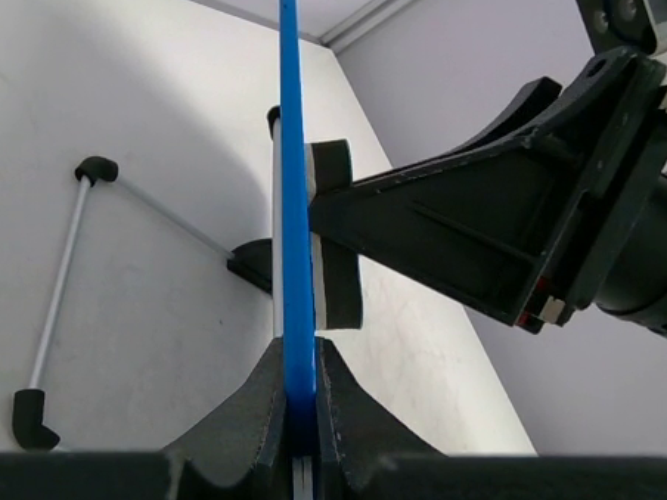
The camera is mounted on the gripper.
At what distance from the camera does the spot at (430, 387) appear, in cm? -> around 56.1 centimetres
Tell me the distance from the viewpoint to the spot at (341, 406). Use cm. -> around 9.6 centimetres
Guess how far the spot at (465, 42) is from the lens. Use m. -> around 0.793 metres
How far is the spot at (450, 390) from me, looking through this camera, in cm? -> around 60.6 centimetres
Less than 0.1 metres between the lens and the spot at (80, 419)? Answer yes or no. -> no
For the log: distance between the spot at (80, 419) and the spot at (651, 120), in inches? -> around 9.5 inches
